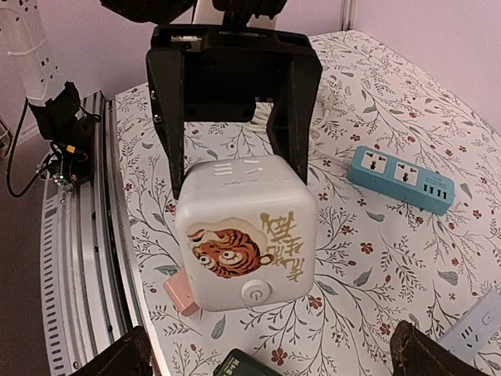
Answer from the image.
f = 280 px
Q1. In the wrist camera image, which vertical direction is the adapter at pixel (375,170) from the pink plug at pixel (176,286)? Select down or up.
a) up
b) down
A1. a)

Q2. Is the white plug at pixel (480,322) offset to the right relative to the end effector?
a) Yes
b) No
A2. a)

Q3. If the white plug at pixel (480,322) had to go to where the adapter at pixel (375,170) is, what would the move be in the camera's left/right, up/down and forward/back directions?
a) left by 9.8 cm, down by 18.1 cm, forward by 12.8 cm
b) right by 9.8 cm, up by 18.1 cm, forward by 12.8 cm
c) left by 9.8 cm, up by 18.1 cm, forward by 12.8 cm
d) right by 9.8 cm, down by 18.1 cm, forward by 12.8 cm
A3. c)

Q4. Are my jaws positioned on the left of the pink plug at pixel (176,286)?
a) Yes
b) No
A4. b)

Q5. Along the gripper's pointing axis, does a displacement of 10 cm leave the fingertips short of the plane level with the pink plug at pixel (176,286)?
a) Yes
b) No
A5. a)

